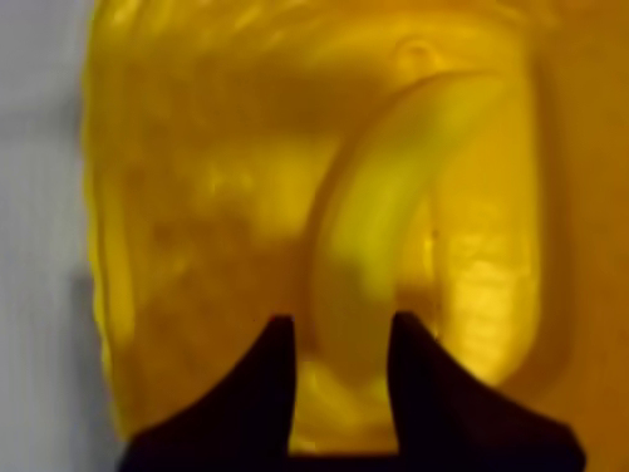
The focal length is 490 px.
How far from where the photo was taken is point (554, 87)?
0.190m

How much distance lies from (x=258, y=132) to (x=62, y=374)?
0.617ft

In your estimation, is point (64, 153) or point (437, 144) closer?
point (437, 144)

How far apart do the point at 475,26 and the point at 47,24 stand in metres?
0.248

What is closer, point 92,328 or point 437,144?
point 437,144

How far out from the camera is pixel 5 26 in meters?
0.254

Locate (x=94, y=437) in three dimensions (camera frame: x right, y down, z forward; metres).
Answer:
(-0.132, 0.119, 0.250)

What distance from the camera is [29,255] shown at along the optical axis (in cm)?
25.6

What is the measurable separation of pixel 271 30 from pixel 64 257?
16.9 centimetres

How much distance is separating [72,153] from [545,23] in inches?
10.00

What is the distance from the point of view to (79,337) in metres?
0.251

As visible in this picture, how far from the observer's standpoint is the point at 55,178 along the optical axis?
25.1 centimetres

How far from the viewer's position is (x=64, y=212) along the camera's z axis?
251 millimetres

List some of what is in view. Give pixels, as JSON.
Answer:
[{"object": "yellow basket", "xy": [190, 201]}, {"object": "banana", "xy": [382, 188]}]

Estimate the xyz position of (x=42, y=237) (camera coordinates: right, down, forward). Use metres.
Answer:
(-0.161, 0.001, 0.254)

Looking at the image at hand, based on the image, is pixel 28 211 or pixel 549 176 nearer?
pixel 549 176

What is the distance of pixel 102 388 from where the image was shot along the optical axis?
0.812ft

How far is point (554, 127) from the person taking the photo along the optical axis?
0.188m
